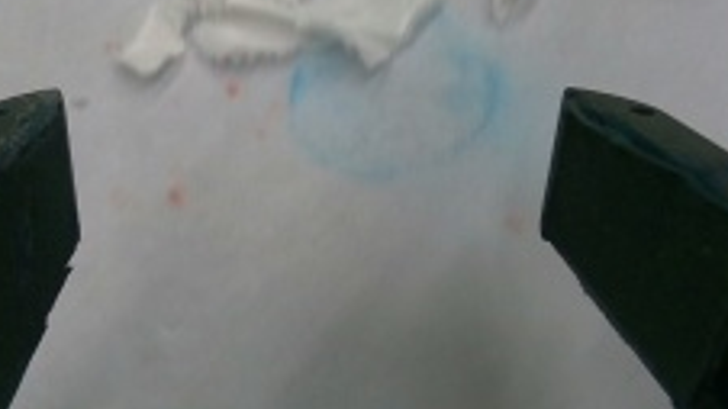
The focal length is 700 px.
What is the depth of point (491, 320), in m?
0.121
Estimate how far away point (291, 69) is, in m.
0.162
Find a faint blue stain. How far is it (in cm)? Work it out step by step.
Location: (381, 123)
Endpoints: (290, 131), (501, 72)
Span in pixels = √((501 - 290)² + (131 - 72)²) = 219 px
Physical span ≈ 4.6 cm
Distance from the camera = focal length × physical span / span in pixels = 700 × 4.6 / 219 = 14.7 cm
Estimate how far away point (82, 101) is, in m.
0.176
